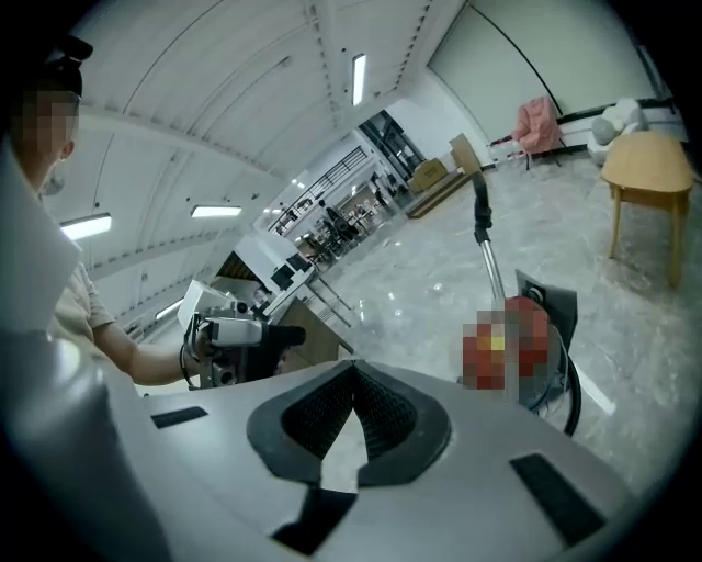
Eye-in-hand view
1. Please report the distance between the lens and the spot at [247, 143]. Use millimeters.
1835 millimeters
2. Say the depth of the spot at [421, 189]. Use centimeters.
424.2 centimeters
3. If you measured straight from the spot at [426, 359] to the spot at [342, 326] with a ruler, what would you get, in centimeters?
126.5 centimeters
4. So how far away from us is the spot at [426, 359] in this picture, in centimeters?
92.5 centimeters
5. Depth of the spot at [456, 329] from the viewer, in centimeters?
92.8 centimeters
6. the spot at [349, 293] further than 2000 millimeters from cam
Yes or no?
yes
